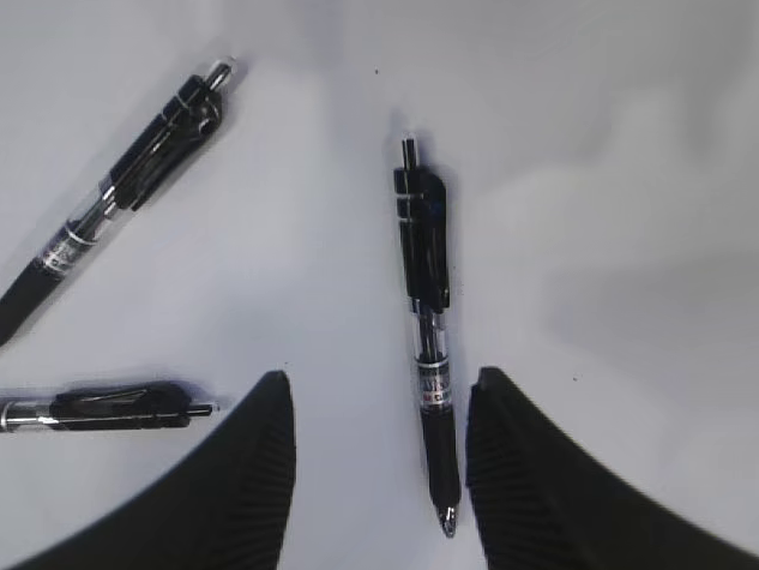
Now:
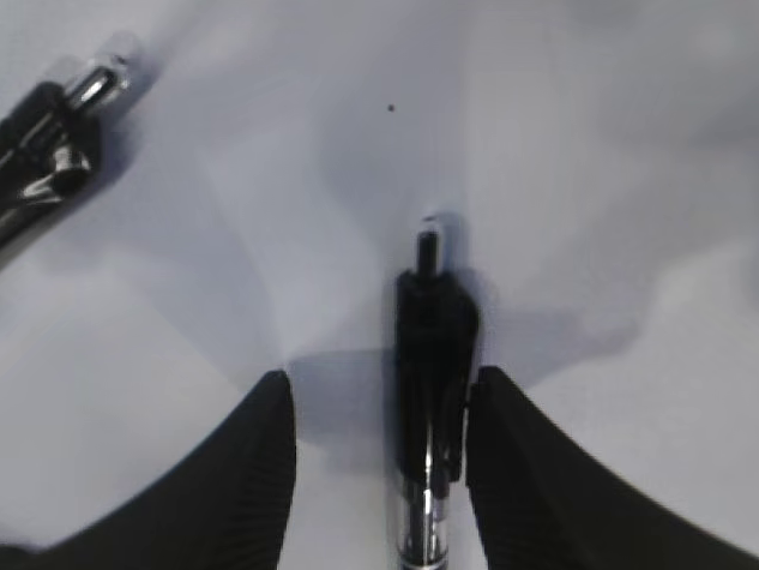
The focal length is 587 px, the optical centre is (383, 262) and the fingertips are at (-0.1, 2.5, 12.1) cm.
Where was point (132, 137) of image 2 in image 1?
[237, 104]
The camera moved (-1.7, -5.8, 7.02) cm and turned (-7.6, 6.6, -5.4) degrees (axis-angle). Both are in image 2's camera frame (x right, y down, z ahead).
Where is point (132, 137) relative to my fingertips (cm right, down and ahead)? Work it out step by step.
Same point in image 1: (237, 104)
Lens distortion: small
Corrected for the turn = (237, 104) rotated by (7.6, -6.6, 5.4) degrees = (175, -8)
Parallax in y = -8 − 137 = -145 px
Pixels from centre = -8 − 262 = -270 px
Depth = (focal length × move down − pixels from centre × move ahead) ÷ parallax = (587 × (-5.8) − (-270) × 7.02) ÷ (-145) = (-3404.6 − (-1895.4)) ÷ (-145) = -1509.2 ÷ (-145) = 10.4 cm
Right of the camera = (x − centre x) × depth ÷ focal length = (132 − 383) × 10.4 ÷ 587 = -4.4 cm
Down from the camera = (y − centre y) × depth ÷ focal length = (137 − 262) × 10.4 ÷ 587 = -2.2 cm
From the fingertips = (right, down, depth) − fingertips = (-4.4, -2.2, 10.4) − (-0.1, 2.5, 12.1) = (-4.3, -4.7, -1.7) cm
Between the fingers? no
